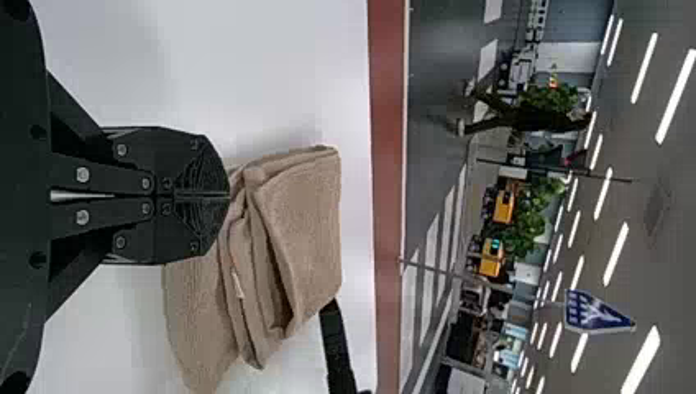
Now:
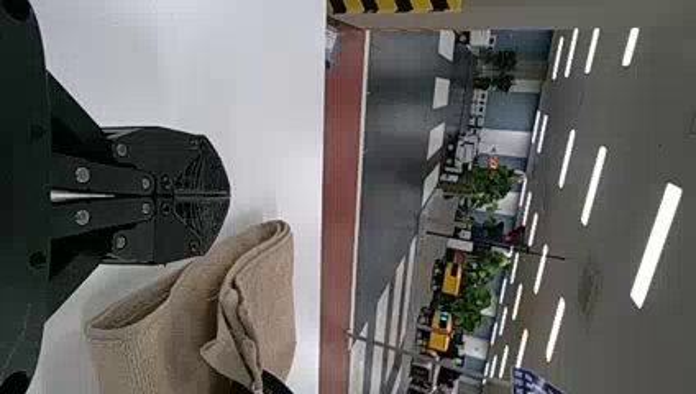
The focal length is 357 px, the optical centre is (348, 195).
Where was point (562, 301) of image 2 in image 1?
[625, 225]
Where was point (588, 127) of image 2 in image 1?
[675, 29]
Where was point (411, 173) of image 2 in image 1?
[459, 98]
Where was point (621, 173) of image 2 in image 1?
out of view
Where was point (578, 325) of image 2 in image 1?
[642, 250]
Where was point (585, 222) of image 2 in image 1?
[660, 140]
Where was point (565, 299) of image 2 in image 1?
[629, 223]
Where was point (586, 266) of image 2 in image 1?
[657, 188]
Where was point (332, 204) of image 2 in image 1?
[378, 133]
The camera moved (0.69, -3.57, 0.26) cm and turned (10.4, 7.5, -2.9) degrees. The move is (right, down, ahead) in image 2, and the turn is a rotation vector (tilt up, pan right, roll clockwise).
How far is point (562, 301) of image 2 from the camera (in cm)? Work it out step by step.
In image 1: (625, 225)
Lens distortion: small
Corrected for the turn = (625, 225) rotated by (-10.4, -7.5, 2.9) degrees = (561, 299)
Shift in y = 299 - 301 = -2 px, too small to triangulate
Depth by eye: about 632.7 cm
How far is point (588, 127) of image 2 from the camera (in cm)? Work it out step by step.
In image 1: (675, 29)
Lens distortion: small
Corrected for the turn = (675, 29) rotated by (-10.4, -7.5, 2.9) degrees = (588, 127)
Shift in x = 588 - 588 = 0 px, too small to triangulate
Depth by eye: about 653.9 cm
